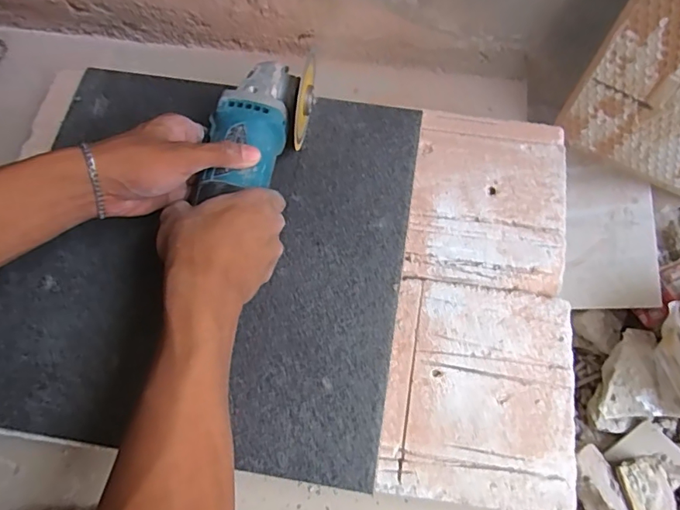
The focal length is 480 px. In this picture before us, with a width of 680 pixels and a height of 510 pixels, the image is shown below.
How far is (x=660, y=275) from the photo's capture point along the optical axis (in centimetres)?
56.0

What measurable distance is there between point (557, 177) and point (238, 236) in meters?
0.353

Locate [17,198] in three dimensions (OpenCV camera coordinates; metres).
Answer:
(-0.232, -0.040, 0.352)

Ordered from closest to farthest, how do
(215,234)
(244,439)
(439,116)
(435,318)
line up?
(215,234) → (244,439) → (435,318) → (439,116)

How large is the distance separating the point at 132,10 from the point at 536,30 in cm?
50.0

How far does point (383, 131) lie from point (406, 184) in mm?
71

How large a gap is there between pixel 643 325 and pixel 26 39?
0.888m

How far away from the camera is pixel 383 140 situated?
52.3 cm

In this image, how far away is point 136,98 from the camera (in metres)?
0.546

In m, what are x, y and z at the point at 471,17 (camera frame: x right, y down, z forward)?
(0.155, -0.279, 0.568)

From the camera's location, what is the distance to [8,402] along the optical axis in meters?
0.432

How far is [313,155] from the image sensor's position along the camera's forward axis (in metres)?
0.519

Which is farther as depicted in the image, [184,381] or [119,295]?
[119,295]

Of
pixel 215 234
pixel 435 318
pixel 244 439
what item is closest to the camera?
pixel 215 234

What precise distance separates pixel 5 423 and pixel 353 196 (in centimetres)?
37.8

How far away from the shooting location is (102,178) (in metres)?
0.375

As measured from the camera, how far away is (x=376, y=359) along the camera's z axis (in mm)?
443

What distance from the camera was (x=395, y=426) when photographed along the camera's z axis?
0.432 meters

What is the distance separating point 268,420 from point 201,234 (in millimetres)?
182

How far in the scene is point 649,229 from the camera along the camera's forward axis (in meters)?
0.582

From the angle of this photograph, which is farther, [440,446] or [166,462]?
[440,446]

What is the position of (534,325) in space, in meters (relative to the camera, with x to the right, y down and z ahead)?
(0.187, 0.068, 0.460)

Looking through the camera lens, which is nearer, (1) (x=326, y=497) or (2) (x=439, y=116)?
(1) (x=326, y=497)
